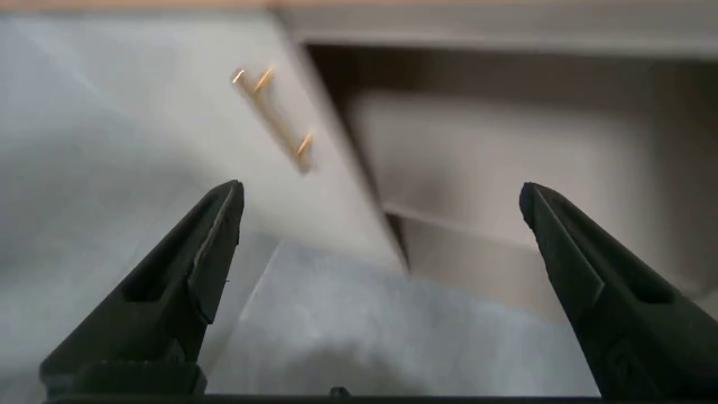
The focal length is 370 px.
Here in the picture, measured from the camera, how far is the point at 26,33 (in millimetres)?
448

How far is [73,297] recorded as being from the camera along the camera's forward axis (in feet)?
1.99

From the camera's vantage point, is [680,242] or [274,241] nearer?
[680,242]

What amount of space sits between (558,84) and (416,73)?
227 millimetres

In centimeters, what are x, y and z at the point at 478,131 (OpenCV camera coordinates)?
(18.9, -10.7, 57.5)

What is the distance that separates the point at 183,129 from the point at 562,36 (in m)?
0.50

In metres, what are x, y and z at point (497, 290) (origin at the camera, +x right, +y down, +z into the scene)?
(0.271, 0.174, 0.708)

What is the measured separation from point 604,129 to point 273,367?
84.5 cm

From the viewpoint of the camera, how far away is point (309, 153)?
0.42 m

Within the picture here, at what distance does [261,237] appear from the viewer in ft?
3.23

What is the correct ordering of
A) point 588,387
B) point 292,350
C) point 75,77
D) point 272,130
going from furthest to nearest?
point 292,350 > point 588,387 > point 75,77 > point 272,130

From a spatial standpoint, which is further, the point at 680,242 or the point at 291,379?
the point at 291,379

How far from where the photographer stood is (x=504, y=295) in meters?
0.70

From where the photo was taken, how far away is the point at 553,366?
0.72 metres

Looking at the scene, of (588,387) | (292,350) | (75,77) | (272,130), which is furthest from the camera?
(292,350)

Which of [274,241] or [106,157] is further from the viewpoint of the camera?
[274,241]

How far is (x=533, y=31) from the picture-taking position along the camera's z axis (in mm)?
188

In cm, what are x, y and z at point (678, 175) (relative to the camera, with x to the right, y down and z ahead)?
(39.7, -3.0, 45.2)

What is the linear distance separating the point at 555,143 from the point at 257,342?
0.81 metres

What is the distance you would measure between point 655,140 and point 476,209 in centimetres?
24.9

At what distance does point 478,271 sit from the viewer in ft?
2.41

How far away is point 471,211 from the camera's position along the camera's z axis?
51.3cm

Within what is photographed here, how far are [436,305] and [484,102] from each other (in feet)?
1.56
